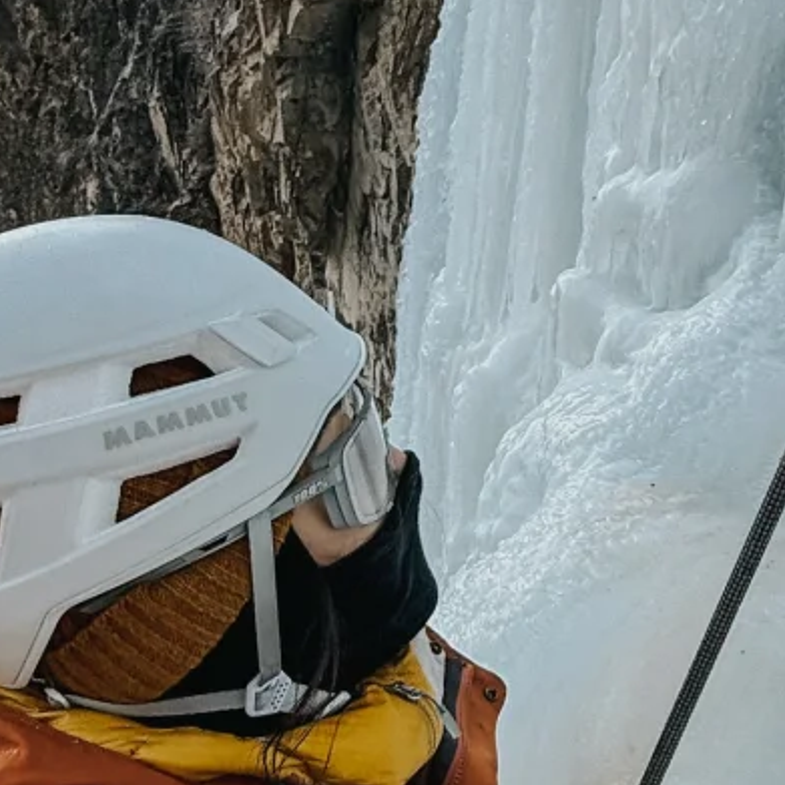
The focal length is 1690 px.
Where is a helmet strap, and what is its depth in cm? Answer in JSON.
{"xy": [266, 599], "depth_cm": 92.9}
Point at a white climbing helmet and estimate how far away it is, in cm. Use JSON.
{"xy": [83, 430], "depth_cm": 90.4}
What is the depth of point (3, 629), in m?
0.875
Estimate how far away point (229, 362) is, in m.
0.962
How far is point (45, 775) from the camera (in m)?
0.811
